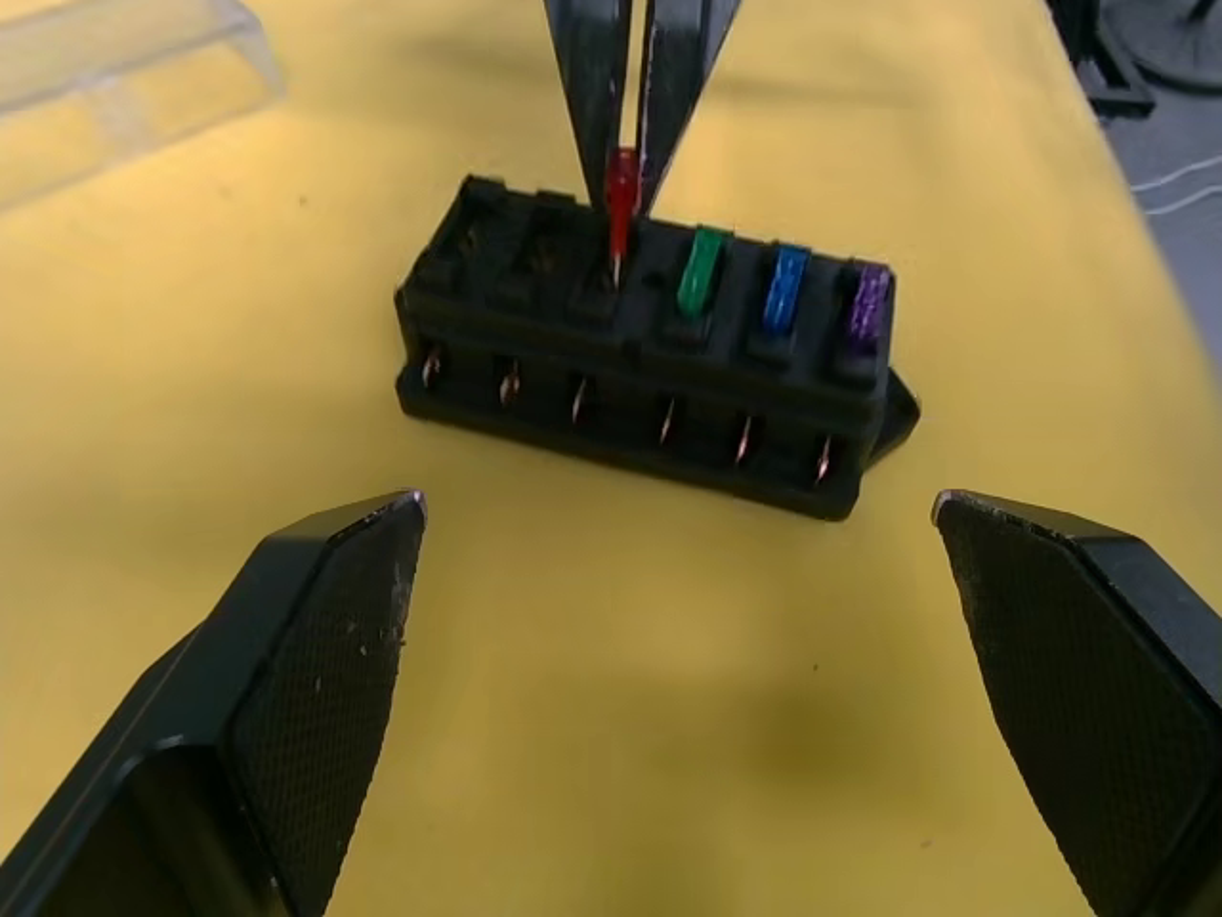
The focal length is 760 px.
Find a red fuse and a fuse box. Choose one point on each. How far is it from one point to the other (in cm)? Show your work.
Red fuse: pixel (621, 170), depth ≈ 13.2 cm
Fuse box: pixel (728, 367), depth ≈ 13.6 cm
Difference across the image ≈ 3.9 cm
Depth difference = 13.6 - 13.2 = 0.4 cm
Distance = √(difference across the image² + depth difference²) = √(3.9² + 0.4²) = 3.9 cm
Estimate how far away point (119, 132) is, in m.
0.203
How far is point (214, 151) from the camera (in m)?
0.202
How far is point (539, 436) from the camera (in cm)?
15.5
